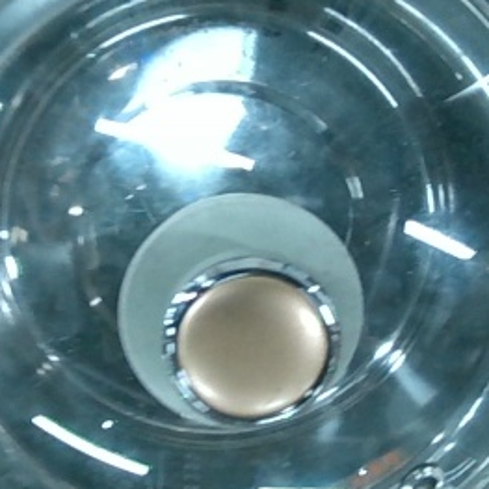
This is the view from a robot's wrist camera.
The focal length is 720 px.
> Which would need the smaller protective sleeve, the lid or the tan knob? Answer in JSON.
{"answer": "the tan knob"}
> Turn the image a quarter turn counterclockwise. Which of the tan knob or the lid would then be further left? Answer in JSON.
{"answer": "the lid"}
